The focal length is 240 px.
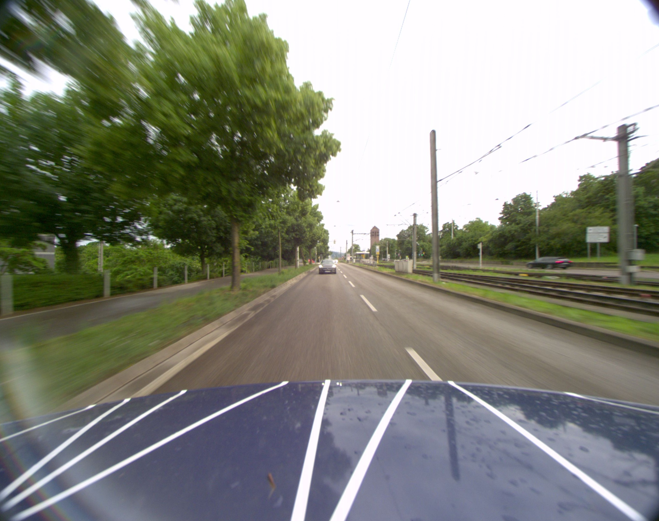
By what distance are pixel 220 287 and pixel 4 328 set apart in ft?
25.2

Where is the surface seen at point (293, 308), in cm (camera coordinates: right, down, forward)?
(-123, 161, 803)

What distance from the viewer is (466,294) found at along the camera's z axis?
8.89 m

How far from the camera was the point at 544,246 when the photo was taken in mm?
33527

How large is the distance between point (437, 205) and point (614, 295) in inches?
294

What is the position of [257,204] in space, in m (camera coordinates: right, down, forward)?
(-2.95, -2.27, 9.72)

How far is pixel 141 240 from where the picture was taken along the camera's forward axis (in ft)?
36.5

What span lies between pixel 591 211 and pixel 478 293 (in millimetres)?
45564

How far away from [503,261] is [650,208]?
1933 centimetres

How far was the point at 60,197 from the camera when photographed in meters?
8.05

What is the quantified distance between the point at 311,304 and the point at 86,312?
6887 mm

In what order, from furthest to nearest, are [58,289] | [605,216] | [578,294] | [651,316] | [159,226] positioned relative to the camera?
[605,216], [159,226], [578,294], [58,289], [651,316]

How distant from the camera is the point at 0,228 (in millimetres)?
7665

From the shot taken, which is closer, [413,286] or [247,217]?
[247,217]

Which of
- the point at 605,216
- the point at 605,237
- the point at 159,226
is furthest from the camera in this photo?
the point at 605,216

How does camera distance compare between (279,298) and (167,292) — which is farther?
(167,292)

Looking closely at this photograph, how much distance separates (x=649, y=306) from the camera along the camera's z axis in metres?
7.07

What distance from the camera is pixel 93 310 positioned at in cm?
750

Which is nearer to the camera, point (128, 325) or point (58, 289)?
point (128, 325)

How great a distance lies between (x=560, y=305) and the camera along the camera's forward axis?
291 inches

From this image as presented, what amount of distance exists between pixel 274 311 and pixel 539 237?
41.9 metres

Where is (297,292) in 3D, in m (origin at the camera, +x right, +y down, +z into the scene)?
(-1.58, 1.57, 11.85)

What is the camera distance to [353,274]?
73.8ft
